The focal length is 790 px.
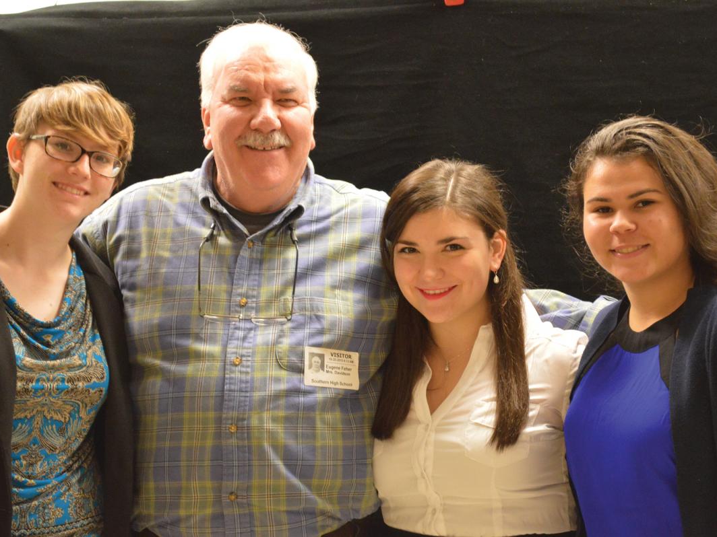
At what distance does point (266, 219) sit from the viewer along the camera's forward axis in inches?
103

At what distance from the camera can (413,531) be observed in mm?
2398

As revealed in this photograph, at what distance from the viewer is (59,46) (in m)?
3.16

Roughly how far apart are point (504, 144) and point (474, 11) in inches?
19.9

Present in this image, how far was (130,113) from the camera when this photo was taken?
3107 mm

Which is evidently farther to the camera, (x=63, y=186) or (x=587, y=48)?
(x=587, y=48)

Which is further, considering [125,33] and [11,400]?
[125,33]

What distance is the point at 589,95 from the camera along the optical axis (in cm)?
294

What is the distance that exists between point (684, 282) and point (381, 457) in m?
1.02

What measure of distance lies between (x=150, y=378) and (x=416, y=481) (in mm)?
869

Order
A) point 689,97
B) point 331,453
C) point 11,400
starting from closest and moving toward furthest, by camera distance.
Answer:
1. point 11,400
2. point 331,453
3. point 689,97

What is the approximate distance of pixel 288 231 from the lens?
101 inches

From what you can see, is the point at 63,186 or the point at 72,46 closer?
the point at 63,186

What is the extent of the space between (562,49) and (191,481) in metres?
2.00

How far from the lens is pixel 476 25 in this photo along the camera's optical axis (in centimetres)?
296

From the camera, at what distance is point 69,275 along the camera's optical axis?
7.60 feet

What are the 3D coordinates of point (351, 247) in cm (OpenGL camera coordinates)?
(-2, 7, -258)

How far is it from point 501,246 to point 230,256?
2.78 feet

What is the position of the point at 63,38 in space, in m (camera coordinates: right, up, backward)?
(-1.16, 0.91, -3.16)

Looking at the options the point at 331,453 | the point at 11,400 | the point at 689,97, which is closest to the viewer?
the point at 11,400

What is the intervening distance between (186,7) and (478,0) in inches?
44.8

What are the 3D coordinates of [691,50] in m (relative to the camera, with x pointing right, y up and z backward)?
(1.22, 0.80, -2.89)

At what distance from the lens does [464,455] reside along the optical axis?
2300mm
